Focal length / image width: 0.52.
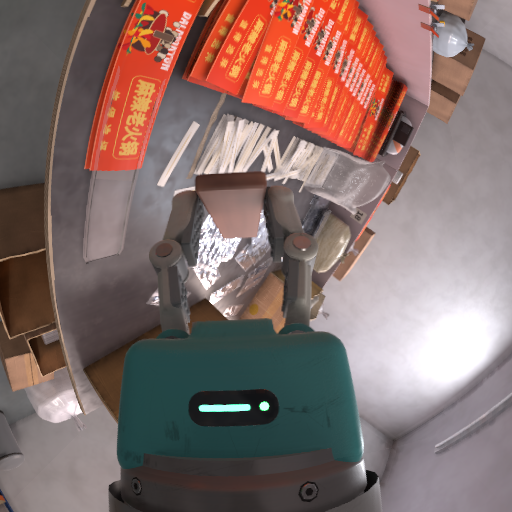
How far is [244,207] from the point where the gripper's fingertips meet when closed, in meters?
0.016

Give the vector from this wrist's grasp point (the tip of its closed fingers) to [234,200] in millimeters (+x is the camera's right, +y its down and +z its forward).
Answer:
(0, -7, 2)

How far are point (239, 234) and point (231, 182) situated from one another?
0.106 metres

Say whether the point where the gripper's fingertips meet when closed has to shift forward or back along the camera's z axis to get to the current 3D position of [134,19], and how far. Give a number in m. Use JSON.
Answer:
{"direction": "forward", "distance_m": 0.022}

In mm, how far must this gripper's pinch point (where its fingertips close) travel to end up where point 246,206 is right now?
15

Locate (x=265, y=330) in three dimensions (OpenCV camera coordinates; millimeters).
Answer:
(2, 19, 65)

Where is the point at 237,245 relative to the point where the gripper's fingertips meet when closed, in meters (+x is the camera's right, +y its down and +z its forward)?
(-0.028, -0.003, 0.431)

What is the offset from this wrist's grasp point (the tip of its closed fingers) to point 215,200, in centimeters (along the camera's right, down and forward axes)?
(-0.8, -0.7, 0.0)

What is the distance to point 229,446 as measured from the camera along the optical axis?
0.044m

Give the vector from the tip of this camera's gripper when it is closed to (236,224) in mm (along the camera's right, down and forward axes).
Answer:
(-2, -2, 54)

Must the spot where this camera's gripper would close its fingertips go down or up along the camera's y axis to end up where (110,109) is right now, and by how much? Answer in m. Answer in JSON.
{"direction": "up", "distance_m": 0.111}

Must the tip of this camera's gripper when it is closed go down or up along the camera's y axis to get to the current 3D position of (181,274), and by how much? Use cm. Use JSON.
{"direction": "down", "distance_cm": 2.6}

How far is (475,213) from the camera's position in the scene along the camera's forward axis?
62.73 inches

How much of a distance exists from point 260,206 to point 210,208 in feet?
0.083

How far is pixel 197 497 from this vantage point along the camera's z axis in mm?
30

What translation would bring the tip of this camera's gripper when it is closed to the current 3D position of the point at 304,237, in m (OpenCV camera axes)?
(0.028, 0.012, -0.021)

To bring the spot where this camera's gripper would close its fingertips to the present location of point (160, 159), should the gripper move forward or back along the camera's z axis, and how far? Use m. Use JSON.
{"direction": "forward", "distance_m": 0.159}

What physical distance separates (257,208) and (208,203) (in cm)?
2.7

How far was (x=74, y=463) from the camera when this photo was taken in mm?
1172

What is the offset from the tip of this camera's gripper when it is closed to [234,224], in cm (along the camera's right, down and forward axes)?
(-0.4, -0.2, 5.4)
